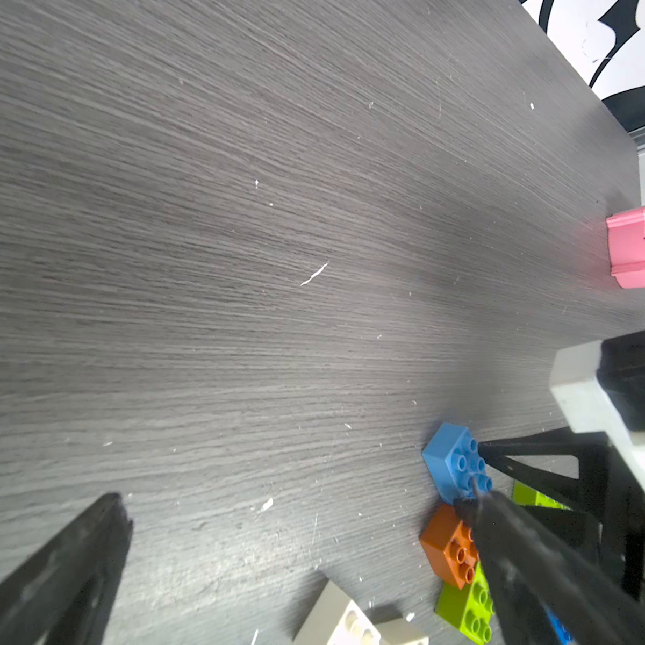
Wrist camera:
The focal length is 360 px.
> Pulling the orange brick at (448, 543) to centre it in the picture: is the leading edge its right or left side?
left
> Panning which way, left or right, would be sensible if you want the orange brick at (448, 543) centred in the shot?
right
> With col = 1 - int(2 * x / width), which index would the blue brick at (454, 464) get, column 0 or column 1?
column 0
